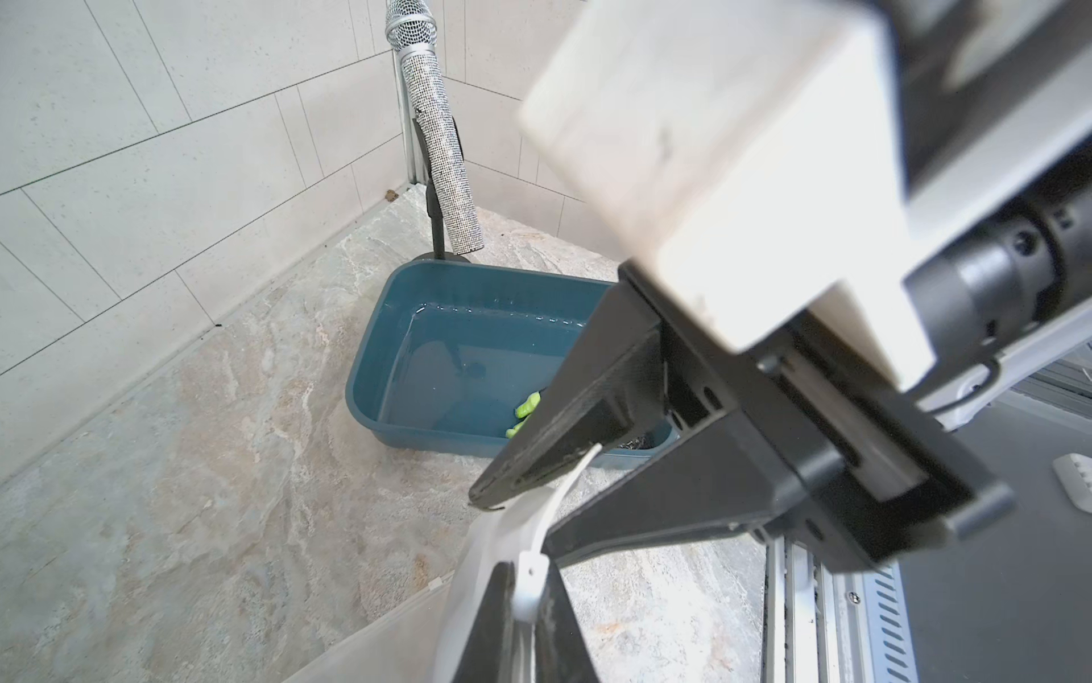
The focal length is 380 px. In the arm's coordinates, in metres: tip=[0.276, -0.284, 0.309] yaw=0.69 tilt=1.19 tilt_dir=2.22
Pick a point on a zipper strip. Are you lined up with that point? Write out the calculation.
Zipper strip: at (570, 477)
Going straight down, the gripper lands at: (496, 673)
Gap right in the image ~ 0.013 m
Gap up in the image ~ 0.025 m
Image right, in the arm's axes = (cos(yaw), sin(yaw)) = (cos(0.69), sin(0.69)) = (0.771, 0.637)
Image up, in the arm's axes = (-sin(yaw), cos(yaw)) = (-0.637, 0.771)
Move = gap right * image right + gap up * image up = 0.013 * (0.771, 0.637) + 0.025 * (-0.637, 0.771) = (-0.006, 0.028) m
Target = tip + move = (0.276, -0.284) + (-0.006, 0.028) = (0.270, -0.256) m
Length of the move = sqrt((-0.006)**2 + 0.028**2) = 0.029 m
Lined up (within 0.02 m)? 0.029 >= 0.02, so no
